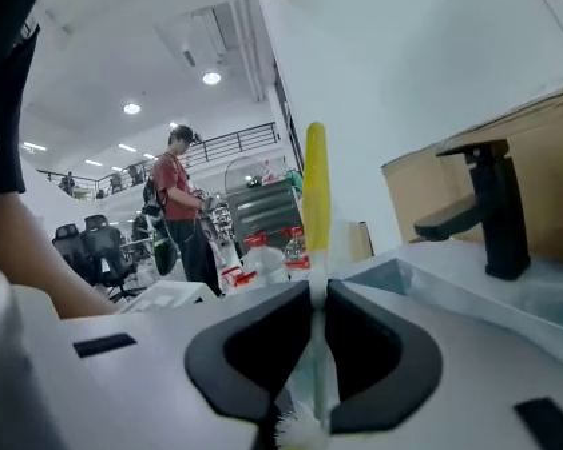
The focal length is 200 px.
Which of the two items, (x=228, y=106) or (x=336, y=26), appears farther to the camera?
(x=228, y=106)

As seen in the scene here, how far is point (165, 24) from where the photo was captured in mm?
2627

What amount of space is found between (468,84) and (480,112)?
57mm

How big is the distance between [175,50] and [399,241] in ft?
18.32

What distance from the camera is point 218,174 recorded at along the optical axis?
6.25 metres

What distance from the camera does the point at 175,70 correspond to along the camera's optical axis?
3.88 metres

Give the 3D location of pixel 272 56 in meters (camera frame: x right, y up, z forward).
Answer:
(-0.415, 4.025, 3.838)

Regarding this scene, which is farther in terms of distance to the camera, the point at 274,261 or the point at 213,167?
the point at 213,167

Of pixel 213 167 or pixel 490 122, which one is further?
pixel 213 167

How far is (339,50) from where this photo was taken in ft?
1.95

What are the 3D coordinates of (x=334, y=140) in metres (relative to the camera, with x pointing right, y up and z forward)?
(0.305, 0.489, 1.063)

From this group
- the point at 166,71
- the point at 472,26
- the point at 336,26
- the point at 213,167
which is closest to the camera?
the point at 472,26

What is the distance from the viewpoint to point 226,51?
12.567 ft

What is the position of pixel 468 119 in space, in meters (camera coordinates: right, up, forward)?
(0.333, 0.176, 0.226)

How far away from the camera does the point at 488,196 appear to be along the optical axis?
0.14 m

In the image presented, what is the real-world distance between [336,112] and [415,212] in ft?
2.26

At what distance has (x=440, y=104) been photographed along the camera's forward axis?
0.902 feet

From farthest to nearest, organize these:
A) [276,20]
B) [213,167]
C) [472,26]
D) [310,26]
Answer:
[213,167] > [276,20] > [310,26] > [472,26]

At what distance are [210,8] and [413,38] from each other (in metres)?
4.74

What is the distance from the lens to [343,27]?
19.05 inches

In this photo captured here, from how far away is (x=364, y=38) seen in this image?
407 mm

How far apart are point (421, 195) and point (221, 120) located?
6403 mm

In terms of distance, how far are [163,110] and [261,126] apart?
2915mm
